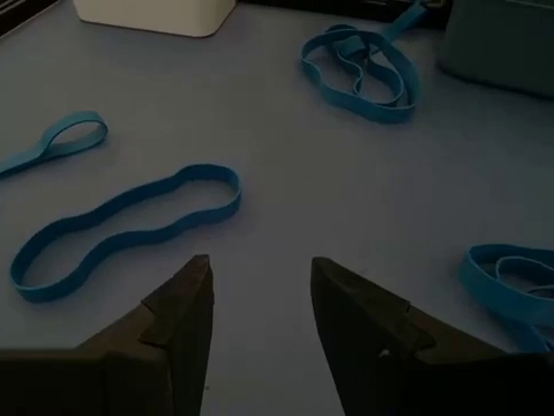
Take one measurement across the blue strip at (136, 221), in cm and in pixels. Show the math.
True size ≈ 15.5 cm
Edge pixels: (12, 281), (236, 174)
Size in pixels = sqrt((236 - 12)^2 + (281 - 174)^2) = 248 px
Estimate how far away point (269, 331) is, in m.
0.204
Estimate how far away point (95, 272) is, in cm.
22.6
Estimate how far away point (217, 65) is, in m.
0.396
